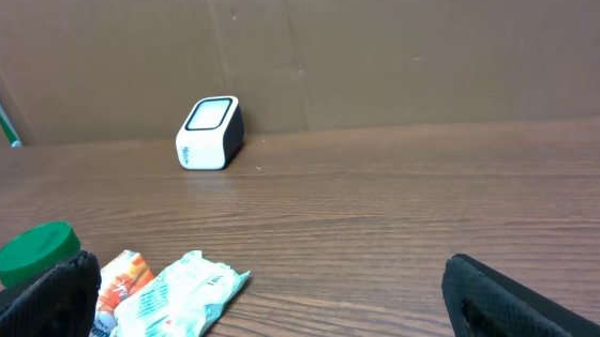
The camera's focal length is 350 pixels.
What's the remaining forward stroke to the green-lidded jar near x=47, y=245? 17.3 centimeters
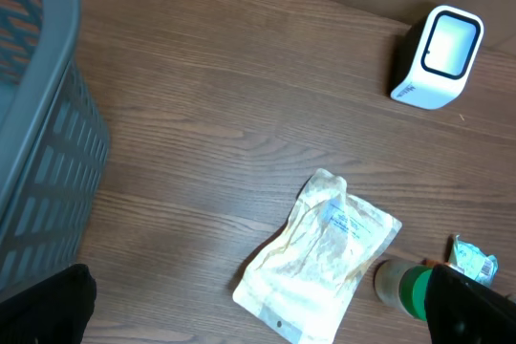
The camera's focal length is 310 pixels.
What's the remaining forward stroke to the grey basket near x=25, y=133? 7.9 centimeters
